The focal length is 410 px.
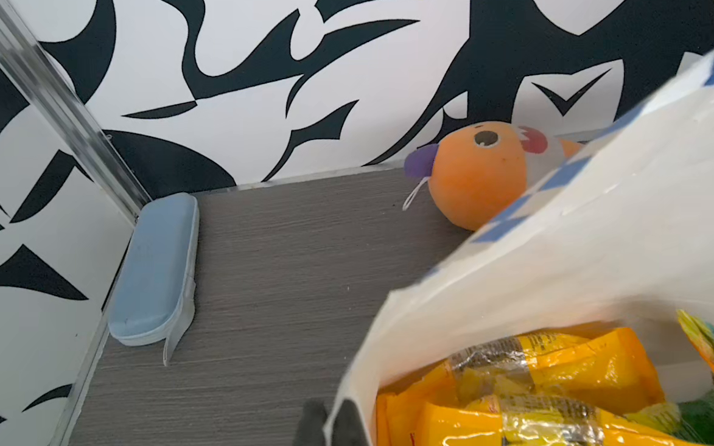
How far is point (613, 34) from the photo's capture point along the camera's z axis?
455mm

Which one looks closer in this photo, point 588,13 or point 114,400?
point 114,400

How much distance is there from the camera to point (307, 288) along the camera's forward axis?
1.434 ft

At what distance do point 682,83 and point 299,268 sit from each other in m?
0.381

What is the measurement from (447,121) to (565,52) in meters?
0.142

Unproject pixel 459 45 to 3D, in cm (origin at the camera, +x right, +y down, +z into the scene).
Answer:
(11.2, -18.5, 45.4)

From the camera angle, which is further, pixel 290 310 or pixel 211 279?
pixel 211 279

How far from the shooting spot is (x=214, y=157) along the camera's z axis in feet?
1.792

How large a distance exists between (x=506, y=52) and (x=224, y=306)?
1.340 feet

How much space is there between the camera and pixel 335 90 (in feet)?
1.589

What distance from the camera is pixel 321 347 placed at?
0.396 metres

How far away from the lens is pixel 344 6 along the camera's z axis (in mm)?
416

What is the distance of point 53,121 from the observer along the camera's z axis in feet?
1.511

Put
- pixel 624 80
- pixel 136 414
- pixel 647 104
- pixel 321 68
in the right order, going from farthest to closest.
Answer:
1. pixel 624 80
2. pixel 321 68
3. pixel 136 414
4. pixel 647 104

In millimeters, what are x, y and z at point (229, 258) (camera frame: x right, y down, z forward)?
(-154, 38, 480)

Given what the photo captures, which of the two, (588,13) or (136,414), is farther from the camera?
(588,13)

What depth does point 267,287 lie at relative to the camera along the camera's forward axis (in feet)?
1.465

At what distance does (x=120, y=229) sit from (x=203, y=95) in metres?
0.235

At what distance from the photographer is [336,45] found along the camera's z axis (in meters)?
0.445

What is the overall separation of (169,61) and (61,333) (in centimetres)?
32.0

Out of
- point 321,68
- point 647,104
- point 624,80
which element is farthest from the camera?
point 624,80

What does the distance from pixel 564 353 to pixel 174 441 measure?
32.5 centimetres

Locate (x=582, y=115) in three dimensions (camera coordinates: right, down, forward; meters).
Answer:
(0.275, -0.126, 0.523)
